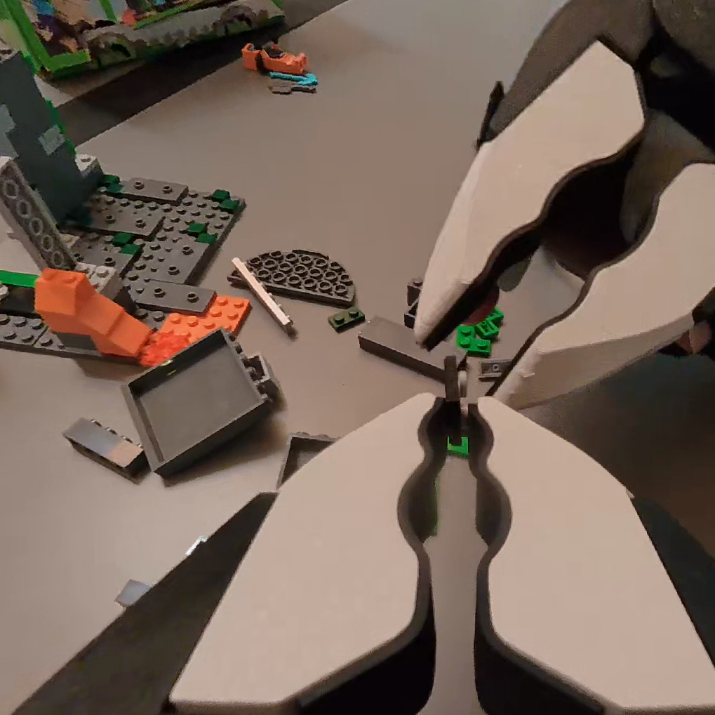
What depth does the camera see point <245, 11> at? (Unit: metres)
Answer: Around 0.512 m
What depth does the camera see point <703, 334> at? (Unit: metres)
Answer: Around 0.170 m
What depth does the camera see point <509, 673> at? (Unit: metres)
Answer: Around 0.061 m
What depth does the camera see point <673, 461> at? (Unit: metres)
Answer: Around 0.213 m
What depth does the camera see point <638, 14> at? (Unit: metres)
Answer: Around 0.156 m
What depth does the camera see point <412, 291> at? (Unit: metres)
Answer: Around 0.283 m
